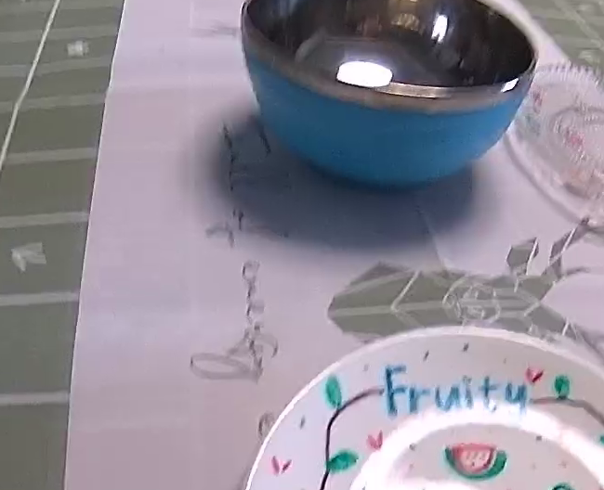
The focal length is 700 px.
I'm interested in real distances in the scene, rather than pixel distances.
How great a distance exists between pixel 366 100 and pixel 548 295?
0.109 metres

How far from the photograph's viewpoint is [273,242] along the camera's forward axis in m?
0.283

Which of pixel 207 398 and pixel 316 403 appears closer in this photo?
pixel 316 403

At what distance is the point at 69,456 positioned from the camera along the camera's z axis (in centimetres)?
20.4

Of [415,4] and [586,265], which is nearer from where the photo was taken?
[586,265]

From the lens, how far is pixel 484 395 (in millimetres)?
215

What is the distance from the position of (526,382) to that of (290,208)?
0.425ft

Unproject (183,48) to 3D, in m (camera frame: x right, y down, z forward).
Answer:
(-0.070, -0.121, 0.406)

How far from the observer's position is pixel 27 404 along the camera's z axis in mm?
217

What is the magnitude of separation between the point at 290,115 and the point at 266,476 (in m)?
0.151

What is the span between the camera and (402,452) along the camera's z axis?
19.8 centimetres

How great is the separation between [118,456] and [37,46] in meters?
0.300

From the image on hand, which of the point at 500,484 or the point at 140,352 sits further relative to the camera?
the point at 140,352

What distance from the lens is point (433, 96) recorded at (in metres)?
0.248

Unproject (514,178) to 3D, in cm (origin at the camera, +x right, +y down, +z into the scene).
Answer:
(10.5, -3.5, 33.2)

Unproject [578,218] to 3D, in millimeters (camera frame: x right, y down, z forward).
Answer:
(132, -16, 314)

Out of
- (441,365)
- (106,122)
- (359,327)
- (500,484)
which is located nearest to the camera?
(500,484)

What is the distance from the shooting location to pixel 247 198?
0.992 ft

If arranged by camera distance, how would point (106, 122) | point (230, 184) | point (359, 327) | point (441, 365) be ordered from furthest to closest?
point (106, 122) > point (230, 184) > point (359, 327) > point (441, 365)

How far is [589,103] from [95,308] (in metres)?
0.316

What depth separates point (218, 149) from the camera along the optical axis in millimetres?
329

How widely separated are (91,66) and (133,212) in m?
0.141

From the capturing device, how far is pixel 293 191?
0.308 m
